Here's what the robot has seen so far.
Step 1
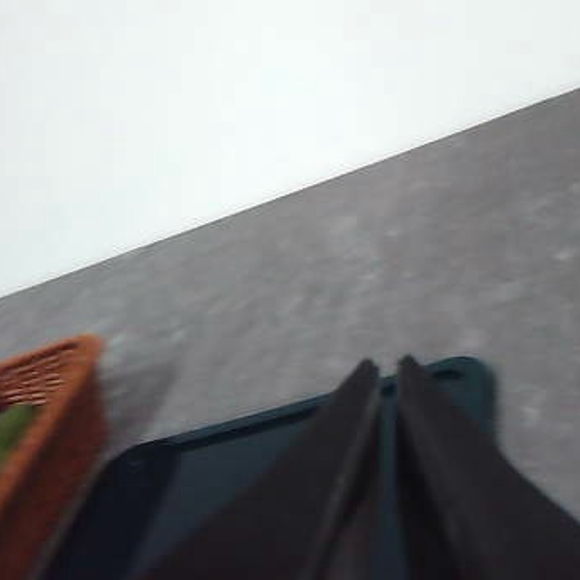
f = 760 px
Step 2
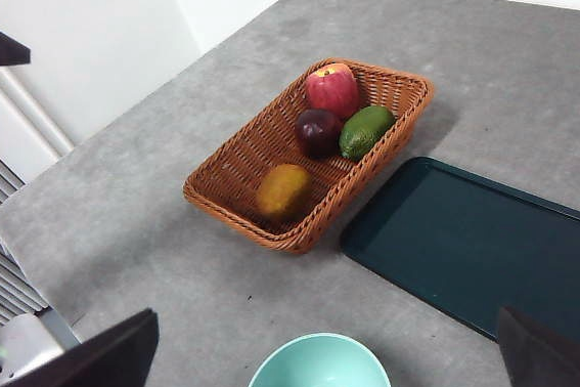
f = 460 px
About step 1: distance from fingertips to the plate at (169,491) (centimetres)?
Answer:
approx. 37.7 centimetres
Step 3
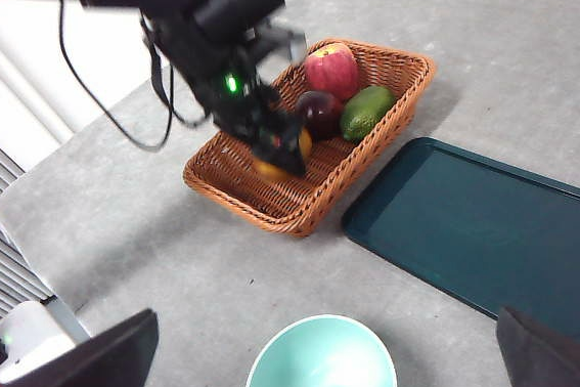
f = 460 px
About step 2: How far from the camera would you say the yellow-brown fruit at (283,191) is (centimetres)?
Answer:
approx. 51.0 centimetres
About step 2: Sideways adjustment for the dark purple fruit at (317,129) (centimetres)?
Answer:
left 1.2 centimetres
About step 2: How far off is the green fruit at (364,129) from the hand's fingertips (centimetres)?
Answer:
approx. 43.3 centimetres
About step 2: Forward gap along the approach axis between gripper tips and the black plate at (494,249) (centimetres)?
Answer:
approx. 30.9 centimetres
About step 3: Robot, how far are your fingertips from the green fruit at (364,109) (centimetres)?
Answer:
approx. 43.3 centimetres
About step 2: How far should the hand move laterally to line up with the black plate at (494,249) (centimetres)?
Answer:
right 16.5 centimetres
